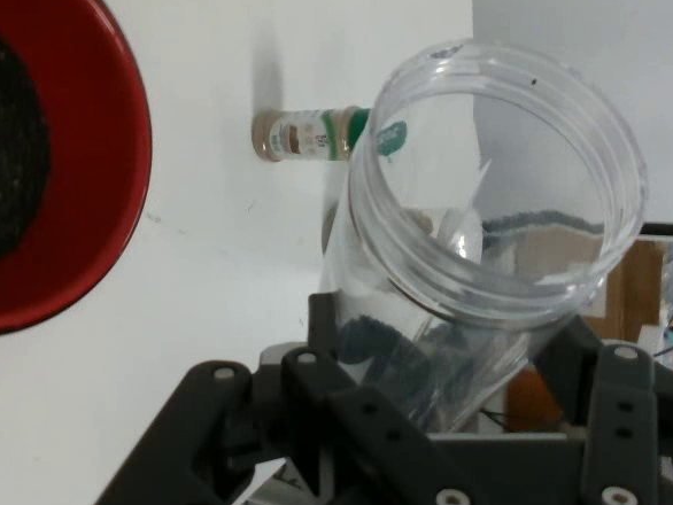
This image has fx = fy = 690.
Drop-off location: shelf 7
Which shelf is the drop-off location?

The drop-off location is shelf 7.

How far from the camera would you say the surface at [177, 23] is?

0.414 metres

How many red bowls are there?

One red bowl.

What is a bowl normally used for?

It is normally used for holding or serving food.

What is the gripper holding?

It is holding a clear, open plastic jar.

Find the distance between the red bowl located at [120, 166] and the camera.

0.318 metres

